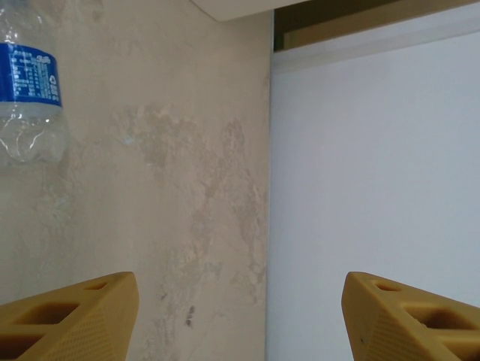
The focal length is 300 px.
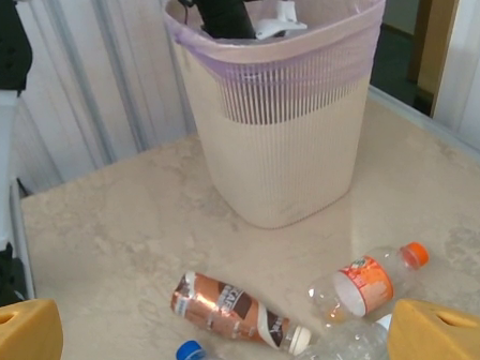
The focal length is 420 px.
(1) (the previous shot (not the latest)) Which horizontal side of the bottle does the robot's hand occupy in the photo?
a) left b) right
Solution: b
